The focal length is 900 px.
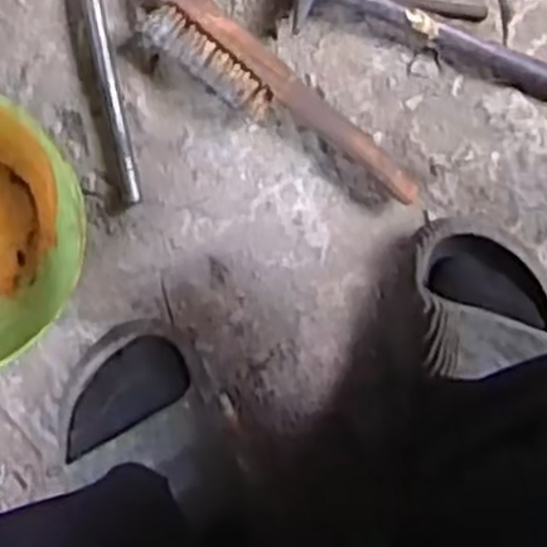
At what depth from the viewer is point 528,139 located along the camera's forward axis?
0.64 m

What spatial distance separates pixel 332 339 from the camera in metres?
0.68

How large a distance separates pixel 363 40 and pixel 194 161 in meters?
0.15

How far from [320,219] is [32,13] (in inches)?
10.28

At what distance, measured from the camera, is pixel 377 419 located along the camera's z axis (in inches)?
26.69

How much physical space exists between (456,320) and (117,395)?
0.765 feet

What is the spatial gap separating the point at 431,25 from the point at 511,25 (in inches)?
2.62

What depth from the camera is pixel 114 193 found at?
2.143 feet

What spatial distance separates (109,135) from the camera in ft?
2.12

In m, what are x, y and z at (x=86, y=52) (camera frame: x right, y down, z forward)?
(-0.138, -0.163, 0.646)

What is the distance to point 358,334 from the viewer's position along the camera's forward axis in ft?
2.23

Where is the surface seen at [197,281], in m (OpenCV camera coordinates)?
(-0.057, 0.005, 0.671)

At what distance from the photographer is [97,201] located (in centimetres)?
65.9

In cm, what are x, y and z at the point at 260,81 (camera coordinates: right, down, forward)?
(-0.9, -13.6, 62.4)

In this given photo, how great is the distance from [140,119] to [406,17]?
0.20 metres

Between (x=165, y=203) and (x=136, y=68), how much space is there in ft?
0.33

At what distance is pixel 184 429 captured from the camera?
0.61 m

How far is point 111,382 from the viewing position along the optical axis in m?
0.62
